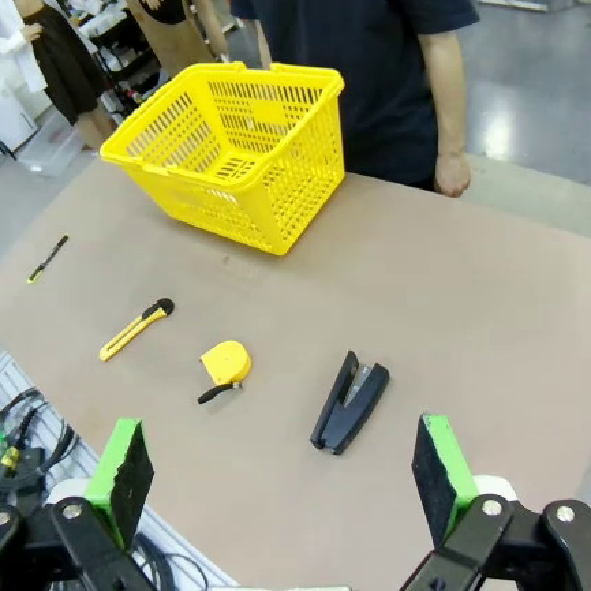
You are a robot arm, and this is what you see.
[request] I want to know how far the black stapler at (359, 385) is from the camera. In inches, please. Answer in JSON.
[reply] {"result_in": 22.3}
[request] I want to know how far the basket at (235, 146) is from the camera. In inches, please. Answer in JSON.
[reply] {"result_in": 37.0}
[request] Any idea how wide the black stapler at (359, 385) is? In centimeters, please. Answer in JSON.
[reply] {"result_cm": 5.1}
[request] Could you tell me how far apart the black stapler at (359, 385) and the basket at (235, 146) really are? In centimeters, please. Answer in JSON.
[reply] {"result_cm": 56.2}
